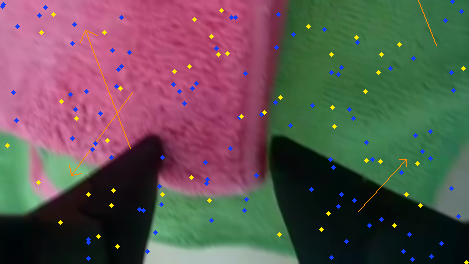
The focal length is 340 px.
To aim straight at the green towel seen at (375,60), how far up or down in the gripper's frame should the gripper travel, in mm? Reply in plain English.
The up/down move of the end effector in its own frame that lines it up with the green towel seen at (375,60) is 29 millimetres up.
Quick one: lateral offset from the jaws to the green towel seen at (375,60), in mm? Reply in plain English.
I need to move sideways to line up with the green towel seen at (375,60), and the move is 48 millimetres to the right.
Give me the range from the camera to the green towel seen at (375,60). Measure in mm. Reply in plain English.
The camera's distance to the green towel seen at (375,60) comes out to 106 millimetres.
